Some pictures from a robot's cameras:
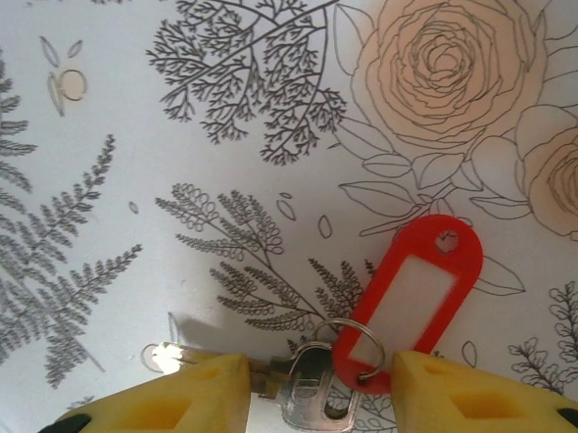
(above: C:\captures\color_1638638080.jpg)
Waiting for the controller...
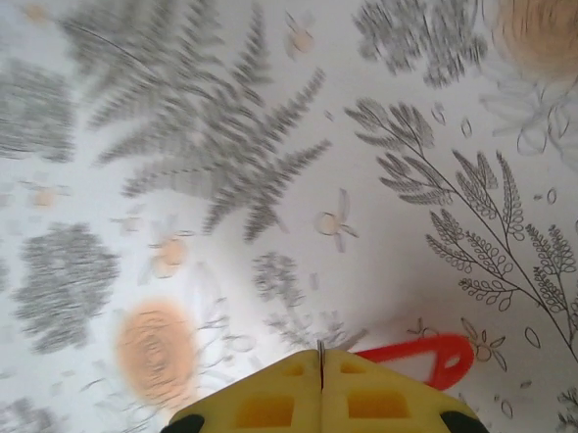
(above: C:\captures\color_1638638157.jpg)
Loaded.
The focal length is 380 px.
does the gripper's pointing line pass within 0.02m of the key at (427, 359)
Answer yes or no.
No
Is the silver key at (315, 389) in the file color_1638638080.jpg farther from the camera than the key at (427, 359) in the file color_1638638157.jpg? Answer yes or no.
No
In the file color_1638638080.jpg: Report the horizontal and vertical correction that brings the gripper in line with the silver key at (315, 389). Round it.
Left by 0.00m; down by 0.01m
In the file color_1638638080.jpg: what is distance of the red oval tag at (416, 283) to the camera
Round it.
0.09m
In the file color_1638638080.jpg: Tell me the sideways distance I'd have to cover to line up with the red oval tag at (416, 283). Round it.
Right by 0.02m
